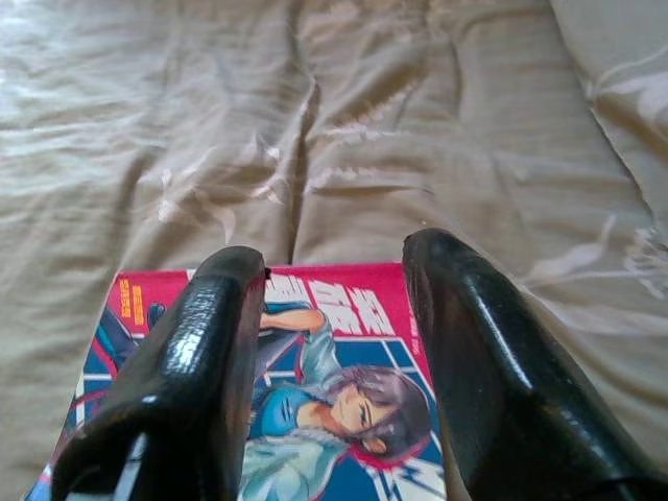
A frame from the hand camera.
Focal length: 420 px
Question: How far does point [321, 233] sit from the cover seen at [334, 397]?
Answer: approximately 0.114 metres

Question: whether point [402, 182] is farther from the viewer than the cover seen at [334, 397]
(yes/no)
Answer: yes

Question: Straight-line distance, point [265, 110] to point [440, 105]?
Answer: approximately 0.153 metres

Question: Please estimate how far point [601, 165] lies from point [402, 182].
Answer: approximately 0.139 metres

